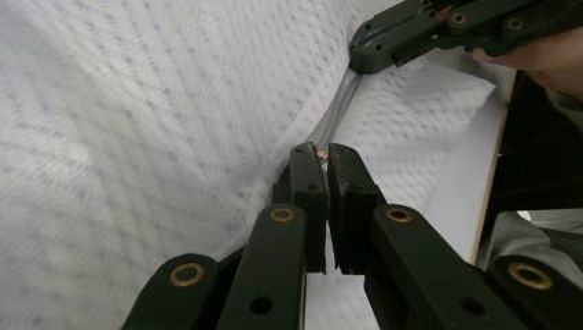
**Which is closest to the camera between pixel (260, 57) and pixel (77, 129)?**
pixel (77, 129)

**Distance between pixel (498, 132) and pixel (77, 129) please
Report lengths in cm.**
28.0

**Report the depth value at pixel (521, 22). Report lengths in cm.**
12.7

**I'd like the distance from the camera to pixel (215, 266). Report lengths in cm.**
5.7

**How much distance separates the camera from pixel (96, 105)? Report lengths in cm.**
9.0

**whats closer to the camera pixel (409, 76) or pixel (498, 132)**
pixel (409, 76)

**From pixel (409, 76), how far is pixel (521, 22)? Report lengths in cm.**
6.4

**I'm wondering how far pixel (260, 57) is from pixel (215, 266). Report lengths in cm.**
9.5

